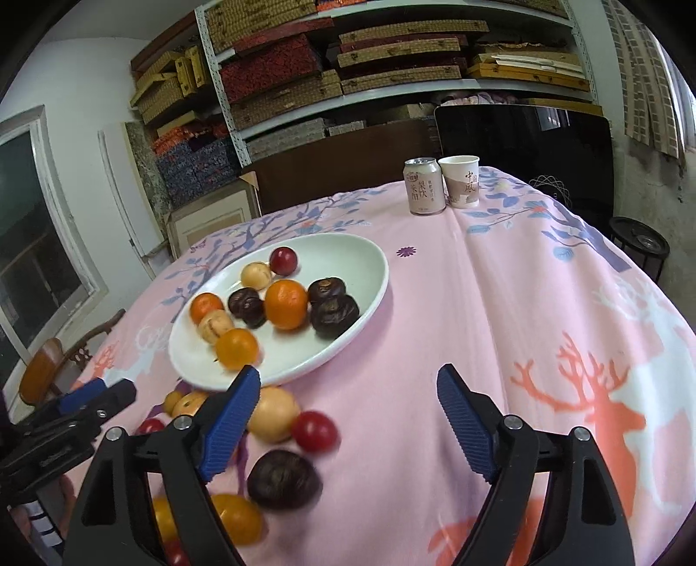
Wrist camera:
Question: Find the depth of the white oval plate at <351, 258>. Use a full sentence.
Answer: The distance between the camera and the white oval plate at <351, 258> comes out to 319 mm.

Question: is the small orange at <286, 299> thinner than 92 mm across
Yes or no?
Answer: Yes

Question: Which of the paper cup at <460, 170> or the small orange at <286, 299> is the shorter distance from the camera? Use a full sentence.
Answer: Of the paper cup at <460, 170> and the small orange at <286, 299>, the lower depth value goes to the small orange.

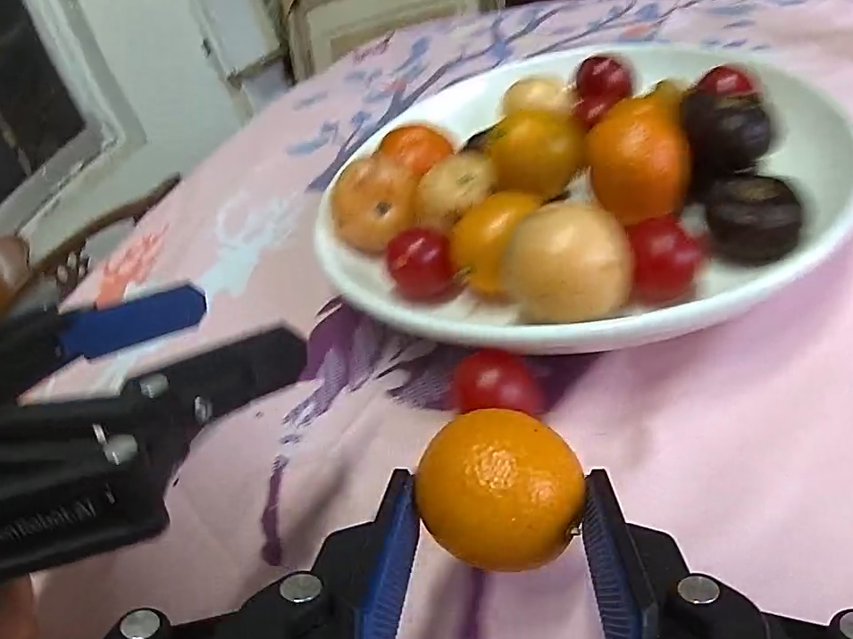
Question: Find the depth of the red fruit at <490, 379>. Use a full sentence.
Answer: The distance between the camera and the red fruit at <490, 379> comes out to 167 mm.

Question: is the orange at <496, 480> thinner than 20 mm across
Yes or no?
Answer: No

Question: Which of the orange at <496, 480> or the plate at <818, 150> is the shorter distance from the camera? Use a full sentence.
Answer: Of the orange at <496, 480> and the plate at <818, 150>, the lower depth value goes to the orange.

